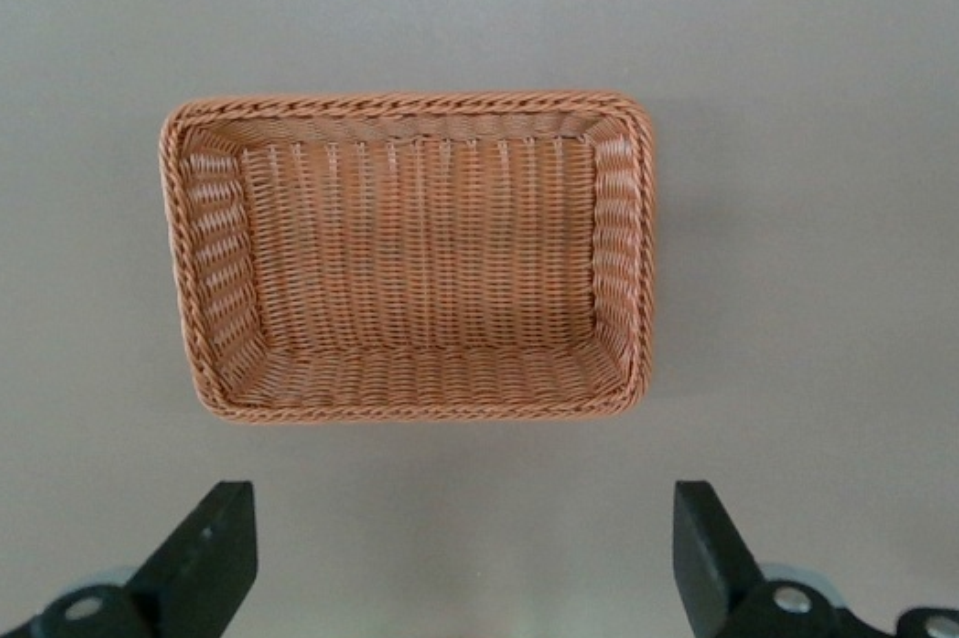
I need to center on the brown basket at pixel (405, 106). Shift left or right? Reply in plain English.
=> Confirmed: left.
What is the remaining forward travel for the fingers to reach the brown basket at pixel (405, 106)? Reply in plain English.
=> Something like 33.2 cm.
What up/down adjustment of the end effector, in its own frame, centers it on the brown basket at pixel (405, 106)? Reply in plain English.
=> Roughly 11.7 cm up.
